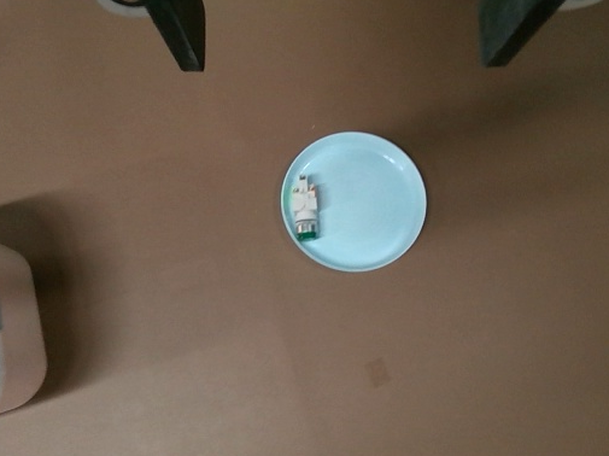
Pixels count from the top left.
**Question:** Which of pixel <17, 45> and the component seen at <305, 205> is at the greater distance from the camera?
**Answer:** pixel <17, 45>

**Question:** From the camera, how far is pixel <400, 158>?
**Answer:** 61.5 cm

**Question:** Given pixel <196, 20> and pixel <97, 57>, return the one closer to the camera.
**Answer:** pixel <196, 20>

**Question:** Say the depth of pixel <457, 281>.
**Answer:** 58.6 cm

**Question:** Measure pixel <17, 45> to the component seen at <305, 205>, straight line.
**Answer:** 48.0 cm

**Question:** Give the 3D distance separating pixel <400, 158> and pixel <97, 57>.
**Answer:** 44.7 cm

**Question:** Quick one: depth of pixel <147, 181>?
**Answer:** 62.0 cm

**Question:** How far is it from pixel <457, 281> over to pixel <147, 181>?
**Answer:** 42.2 cm

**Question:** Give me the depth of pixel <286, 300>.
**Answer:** 58.3 cm

